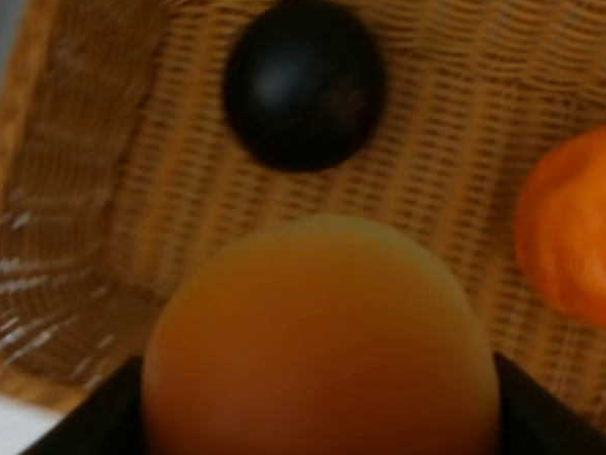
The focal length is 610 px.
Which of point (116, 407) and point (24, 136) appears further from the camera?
point (24, 136)

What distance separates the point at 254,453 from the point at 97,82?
19.2 cm

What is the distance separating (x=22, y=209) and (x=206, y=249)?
0.076 metres

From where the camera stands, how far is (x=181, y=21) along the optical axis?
10.57 inches

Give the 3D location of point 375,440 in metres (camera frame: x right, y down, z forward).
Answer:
(0.009, 0.028, 0.081)

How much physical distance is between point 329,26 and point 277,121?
37 mm

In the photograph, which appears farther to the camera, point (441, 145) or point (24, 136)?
point (441, 145)

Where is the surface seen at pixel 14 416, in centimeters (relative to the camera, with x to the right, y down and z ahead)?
(-12.6, 8.2, 27.0)

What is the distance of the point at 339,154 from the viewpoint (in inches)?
8.92

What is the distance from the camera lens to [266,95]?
0.709 ft

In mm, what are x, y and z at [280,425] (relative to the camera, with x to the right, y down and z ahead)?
(-3, 26, 82)

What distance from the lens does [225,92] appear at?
8.92 inches

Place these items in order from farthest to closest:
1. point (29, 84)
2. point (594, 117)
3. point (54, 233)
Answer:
point (594, 117)
point (54, 233)
point (29, 84)

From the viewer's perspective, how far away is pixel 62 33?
0.213m

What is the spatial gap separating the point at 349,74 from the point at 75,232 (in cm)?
12.7

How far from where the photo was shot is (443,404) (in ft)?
0.279

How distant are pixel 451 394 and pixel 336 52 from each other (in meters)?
0.151

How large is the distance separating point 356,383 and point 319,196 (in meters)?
0.187

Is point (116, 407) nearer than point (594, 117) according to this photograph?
Yes

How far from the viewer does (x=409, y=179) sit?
0.884ft

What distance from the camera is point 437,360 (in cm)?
8.7

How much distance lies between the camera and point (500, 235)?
26.5 centimetres

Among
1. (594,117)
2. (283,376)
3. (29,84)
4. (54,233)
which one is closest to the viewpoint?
(283,376)
